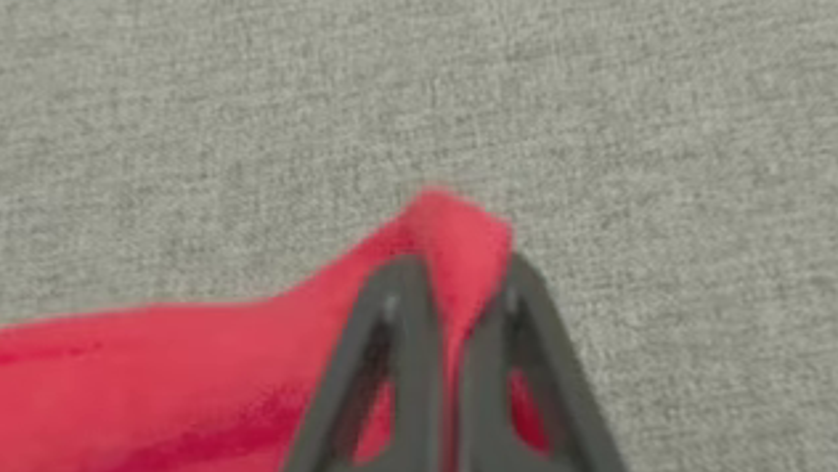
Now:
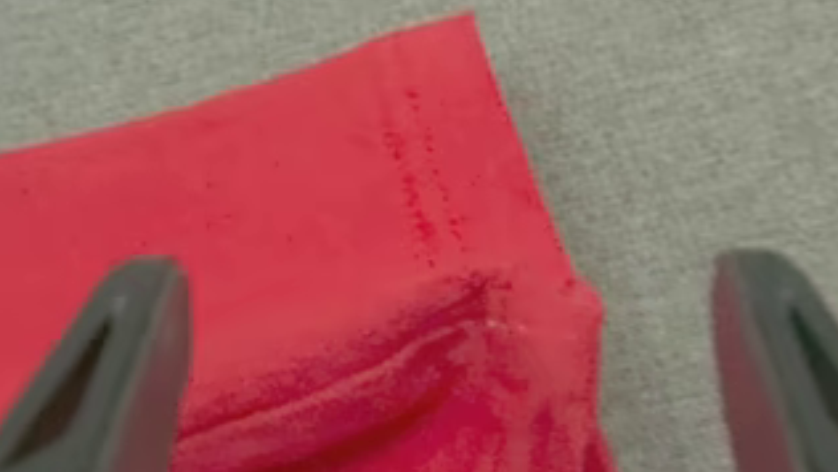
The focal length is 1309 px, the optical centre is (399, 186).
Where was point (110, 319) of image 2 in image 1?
moved
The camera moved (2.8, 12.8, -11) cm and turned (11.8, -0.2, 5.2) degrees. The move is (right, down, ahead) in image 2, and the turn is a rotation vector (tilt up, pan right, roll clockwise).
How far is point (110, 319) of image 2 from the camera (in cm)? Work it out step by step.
In image 1: it moved, so can't triangulate
Depth by eye ≈ 9.7 cm
